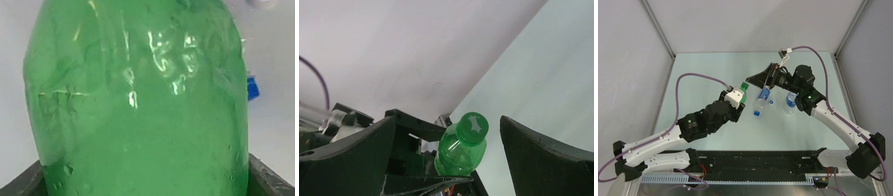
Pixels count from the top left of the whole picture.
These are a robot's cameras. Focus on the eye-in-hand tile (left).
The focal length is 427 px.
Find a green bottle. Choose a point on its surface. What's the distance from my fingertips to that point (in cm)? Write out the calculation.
Where the fingertips would meet: at (151, 163), depth ≈ 14.9 cm
Green bottle: at (137, 121), depth ≈ 9.9 cm
Forward = object depth - fingertip depth = 9.9 - 14.9 = -5.0 cm
Right of the fingertips ≈ -0.3 cm
Down from the fingertips ≈ -1.6 cm
Distance = √(forward² + right² + down²) = √((-5.0)² + (-0.3)² + (-1.6)²) = 5.3 cm
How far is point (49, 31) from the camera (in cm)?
10.2
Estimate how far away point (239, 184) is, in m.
0.120
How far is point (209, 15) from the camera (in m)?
0.104
